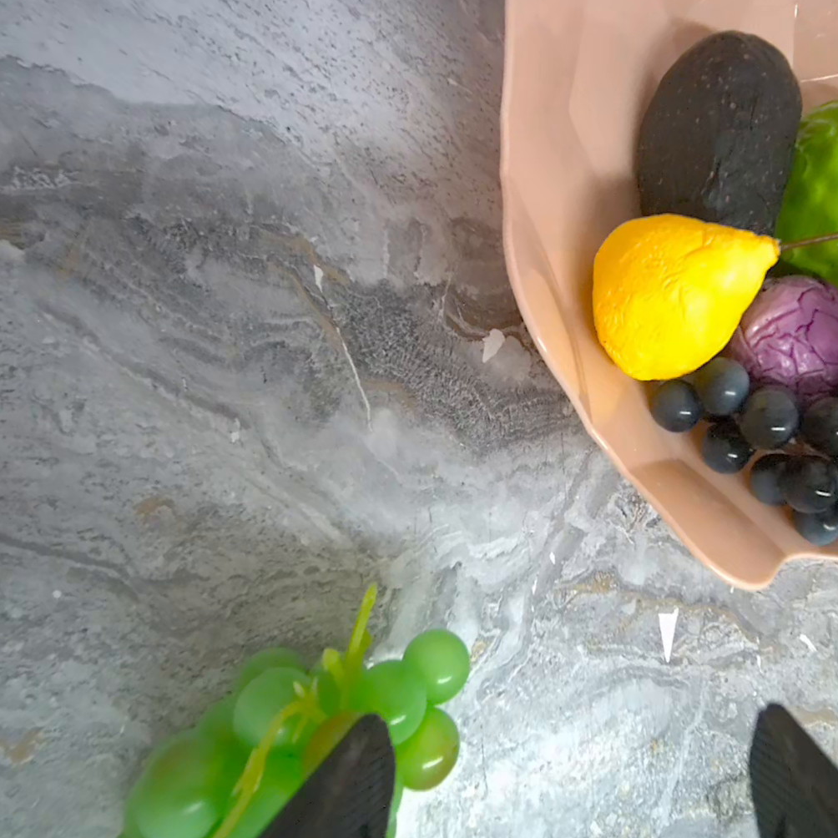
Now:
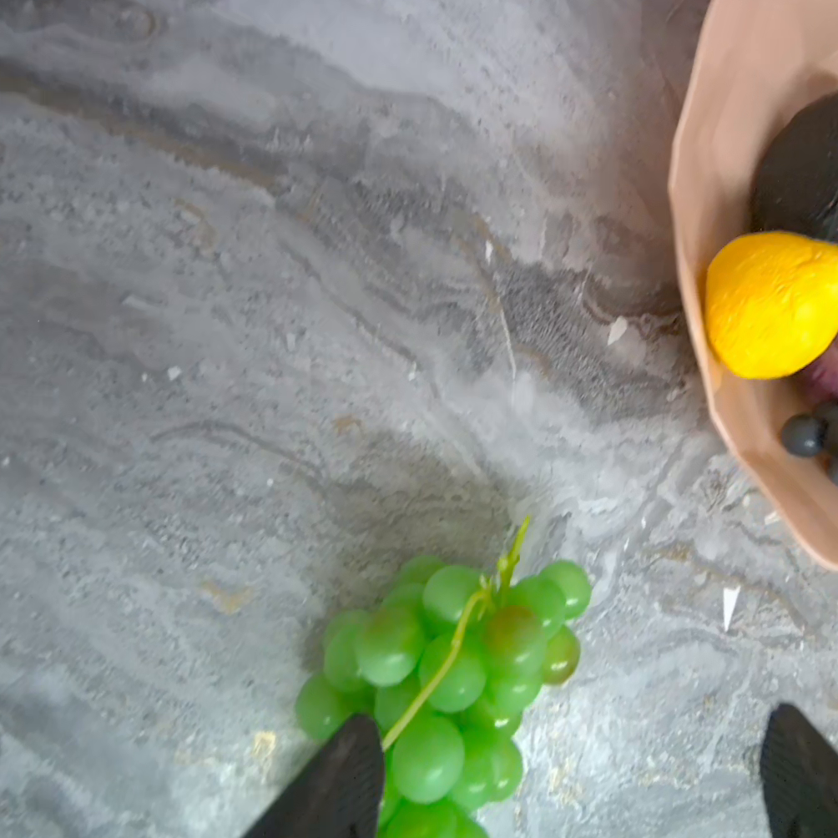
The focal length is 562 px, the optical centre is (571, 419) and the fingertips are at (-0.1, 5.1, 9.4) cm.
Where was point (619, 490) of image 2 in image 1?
[518, 525]
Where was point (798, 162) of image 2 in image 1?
[670, 129]
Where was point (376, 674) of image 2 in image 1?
[165, 834]
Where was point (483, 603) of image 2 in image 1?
[303, 715]
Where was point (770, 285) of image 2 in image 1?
[657, 278]
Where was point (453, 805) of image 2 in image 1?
out of view
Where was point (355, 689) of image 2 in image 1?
out of view
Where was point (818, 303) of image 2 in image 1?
[711, 295]
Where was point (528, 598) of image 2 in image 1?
[379, 690]
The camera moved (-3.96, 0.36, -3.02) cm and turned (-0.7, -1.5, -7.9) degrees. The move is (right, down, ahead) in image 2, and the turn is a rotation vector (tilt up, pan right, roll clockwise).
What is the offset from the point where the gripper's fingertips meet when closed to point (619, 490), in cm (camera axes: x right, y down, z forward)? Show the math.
Match in image 1: (518, 525)
Lens distortion: small
Without the rotation = (518, 525) rotated by (0.7, 1.5, 7.9) degrees = (519, 510)
Disparity in x = 519 − 619 = -100 px
Pixels from centre = 519 − 571 = -52 px
Depth = (focal length × move right − pixels from centre × move ahead) / disparity = (562 × (-3.96) − (-52) × (-3.02)) / (-100) = (-2225.52 − 157.04) / (-100) = -2382.56 / (-100) = 23.8 cm
Right of the camera ≈ 2.0 cm
Down from the camera ≈ 2.8 cm
Offset = (right, down, depth) − fingertips = (2.0, 2.8, 23.8) − (-0.1, 5.1, 9.4) = (2.1, -2.3, 14.4) cm
Between the fingers? no
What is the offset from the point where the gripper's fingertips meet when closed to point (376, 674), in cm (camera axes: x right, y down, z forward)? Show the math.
Match in image 1: (165, 834)
Lens distortion: small
Without the rotation = (165, 834) rotated by (0.7, 1.5, 7.9) degrees = (139, 759)
Disparity in x = 139 − 376 = -237 px
Pixels from centre = 139 − 571 = -432 px
Depth = (focal length × move right − pixels from centre × move ahead) / disparity = (562 × (-3.96) − (-432) × (-3.02)) / (-237) = (-2225.52 − 1304.64) / (-237) = -3530.16 / (-237) = 14.9 cm
Right of the camera ≈ -5.2 cm
Down from the camera ≈ 6.3 cm
Offset = (right, down, depth) − fingertips = (-5.2, 6.3, 14.9) − (-0.1, 5.1, 9.4) = (-5.1, 1.2, 5.5) cm
Between the fingers? no
